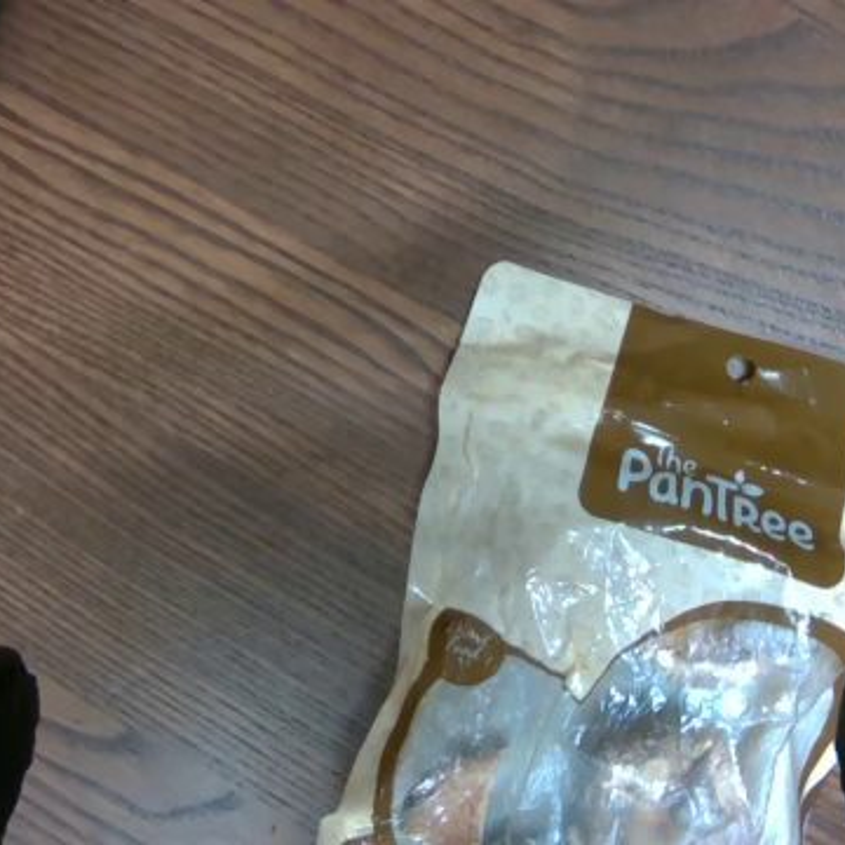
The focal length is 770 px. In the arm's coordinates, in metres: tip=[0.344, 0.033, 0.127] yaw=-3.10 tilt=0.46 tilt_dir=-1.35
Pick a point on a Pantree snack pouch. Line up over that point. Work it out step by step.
Pantree snack pouch: at (712, 508)
Where the gripper would land: (457, 543)
Offset right in the image ≈ 0.067 m
Offset up in the image ≈ 0.012 m
Image right, in the arm's axes = (cos(yaw), sin(yaw)) = (cos(-3.10), sin(-3.10)) = (-0.999, -0.042)
Image up, in the arm's axes = (-sin(yaw), cos(yaw)) = (0.042, -0.999)
Move = offset right × image right + offset up × image up = 0.067 × (-0.999, -0.042) + 0.012 × (0.042, -0.999) = (-0.066, -0.015) m
Goal = tip + move = (0.344, 0.033) + (-0.066, -0.015) = (0.278, 0.018) m
Length of the move = √((-0.066)² + (-0.015)²) = 0.068 m
Lined up already (within 0.02 m)? 0.068 ≥ 0.02, so no
